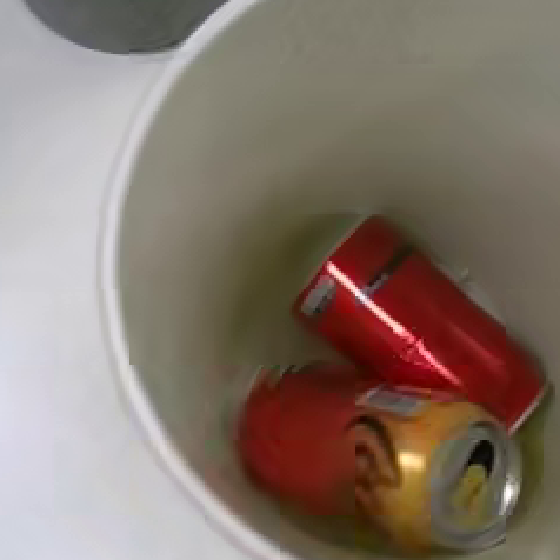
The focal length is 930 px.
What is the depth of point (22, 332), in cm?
50.9
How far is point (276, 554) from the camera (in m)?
0.25
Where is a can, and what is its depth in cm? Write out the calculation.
Position in the image: (424, 471)
Edges: (360, 515), (401, 390)
Size in pixels = √((401 − 360)² + (515 − 390)²) = 132 px
Real size ≈ 5.4 cm
Depth = focal length × real size / size in pixels = 930 × 5.4 / 132 = 38.0 cm
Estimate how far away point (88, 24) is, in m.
0.51
